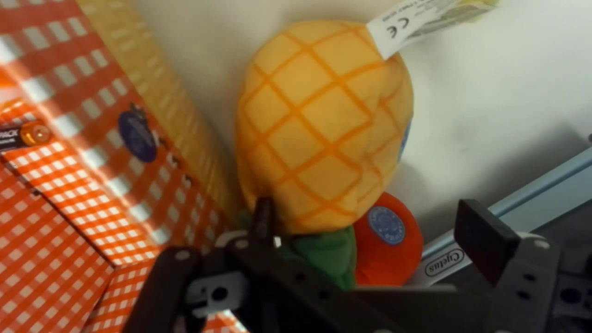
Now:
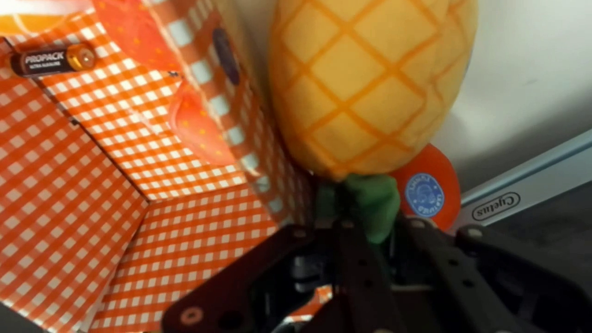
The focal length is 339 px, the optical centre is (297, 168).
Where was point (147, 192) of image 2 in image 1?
[112, 257]
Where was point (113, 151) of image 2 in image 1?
[75, 219]
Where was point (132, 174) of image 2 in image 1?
[96, 240]
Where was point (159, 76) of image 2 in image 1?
hidden
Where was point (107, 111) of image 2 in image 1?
[66, 180]
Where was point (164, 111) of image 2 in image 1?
hidden
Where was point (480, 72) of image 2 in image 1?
[421, 139]
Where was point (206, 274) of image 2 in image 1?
on the gripper
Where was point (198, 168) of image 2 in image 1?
hidden
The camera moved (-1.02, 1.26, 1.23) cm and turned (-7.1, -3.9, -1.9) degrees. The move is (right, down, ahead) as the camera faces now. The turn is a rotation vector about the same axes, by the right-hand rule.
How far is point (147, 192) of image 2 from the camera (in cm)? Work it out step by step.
Match in image 1: (112, 257)
Lens distortion: small
Corrected for the turn = (112, 257) rotated by (7.1, 3.9, 1.9) degrees = (143, 206)
Disparity in y = 206 - 192 = 14 px
Pixels from centre = 206 - 168 = 38 px
Depth = (focal length * move down - pixels from centre * move ahead) / disparity = (339 * 1.26 - 38 * 1.23) / 14 = (427.14 - 46.74) / 14 = 380.4 / 14 = 27.2 cm
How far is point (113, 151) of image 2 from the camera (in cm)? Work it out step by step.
Match in image 1: (75, 219)
Lens distortion: small
Corrected for the turn = (75, 219) rotated by (7.1, 3.9, 1.9) degrees = (108, 169)
Disparity in y = 169 - 151 = 18 px
Pixels from centre = 169 - 168 = 1 px
Depth = (focal length * move down - pixels from centre * move ahead) / disparity = (339 * 1.26 - 1 * 1.23) / 18 = (427.14 - 1.23) / 18 = 425.91 / 18 = 23.7 cm
